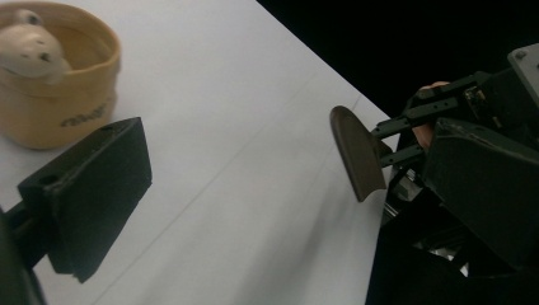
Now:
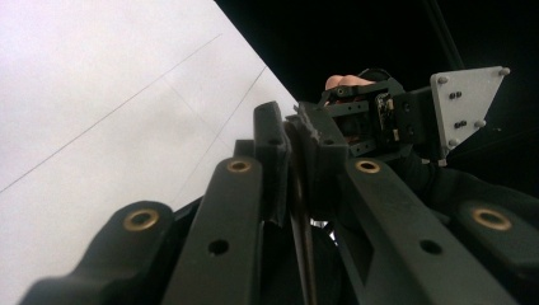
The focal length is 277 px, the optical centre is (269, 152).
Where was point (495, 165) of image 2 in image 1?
out of view
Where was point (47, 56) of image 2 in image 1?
[198, 117]
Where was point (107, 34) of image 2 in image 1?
[232, 93]
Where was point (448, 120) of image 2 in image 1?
moved
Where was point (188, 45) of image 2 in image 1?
[290, 89]
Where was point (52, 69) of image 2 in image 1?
[202, 125]
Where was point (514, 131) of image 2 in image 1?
out of view
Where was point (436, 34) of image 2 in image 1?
out of view
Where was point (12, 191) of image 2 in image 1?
[187, 213]
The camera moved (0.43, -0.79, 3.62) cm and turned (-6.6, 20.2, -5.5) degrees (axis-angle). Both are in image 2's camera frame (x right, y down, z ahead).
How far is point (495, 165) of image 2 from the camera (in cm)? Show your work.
In image 1: out of view, so can't triangulate
Depth ≈ 127.8 cm
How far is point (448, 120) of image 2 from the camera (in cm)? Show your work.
In image 1: it moved, so can't triangulate
Depth ≈ 20.4 cm
